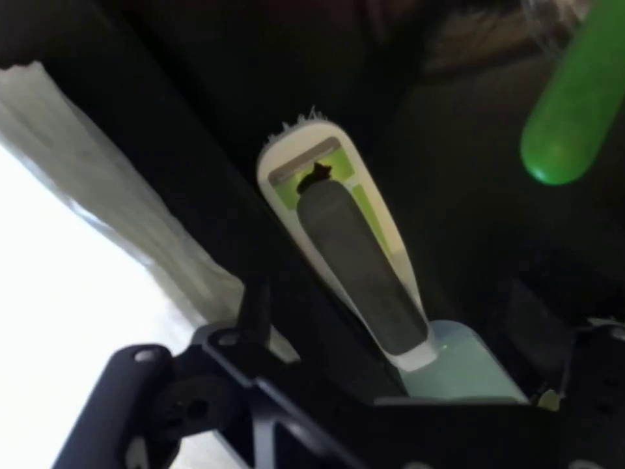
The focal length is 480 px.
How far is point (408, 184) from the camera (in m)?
0.217
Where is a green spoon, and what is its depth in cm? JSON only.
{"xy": [590, 98], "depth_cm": 12.1}
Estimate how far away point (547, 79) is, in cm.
20.4
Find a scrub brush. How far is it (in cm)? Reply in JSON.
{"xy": [353, 253], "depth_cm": 17.1}
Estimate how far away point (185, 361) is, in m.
0.115
